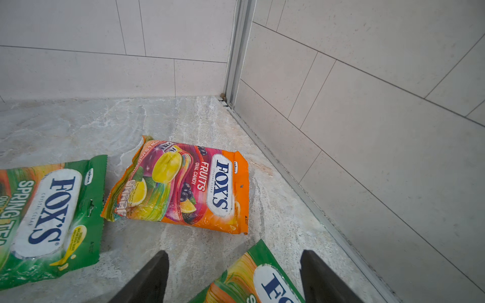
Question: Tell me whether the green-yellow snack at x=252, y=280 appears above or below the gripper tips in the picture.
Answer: In the picture, the green-yellow snack at x=252, y=280 is below the gripper tips.

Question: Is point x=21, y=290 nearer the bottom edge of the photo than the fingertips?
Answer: Yes.

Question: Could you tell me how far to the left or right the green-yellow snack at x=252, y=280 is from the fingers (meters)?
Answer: 0.02 m to the right, approximately.

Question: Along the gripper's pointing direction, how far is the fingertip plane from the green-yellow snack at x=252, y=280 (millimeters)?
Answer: The green-yellow snack at x=252, y=280 is 38 mm ahead.

